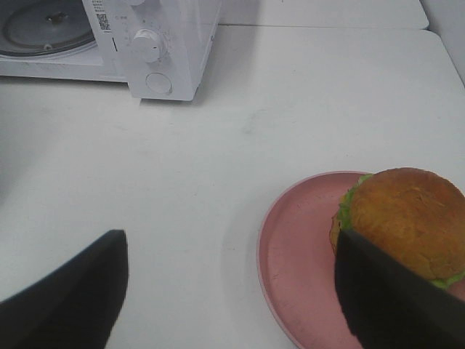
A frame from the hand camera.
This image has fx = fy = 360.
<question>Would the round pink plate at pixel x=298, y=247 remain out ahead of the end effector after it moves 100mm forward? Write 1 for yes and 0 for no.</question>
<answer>1</answer>
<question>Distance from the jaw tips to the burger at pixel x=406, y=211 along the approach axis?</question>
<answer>15.2cm.</answer>
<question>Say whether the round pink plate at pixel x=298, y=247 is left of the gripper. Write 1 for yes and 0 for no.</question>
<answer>0</answer>
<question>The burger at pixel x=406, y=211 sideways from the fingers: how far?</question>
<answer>14.1cm to the right.</answer>
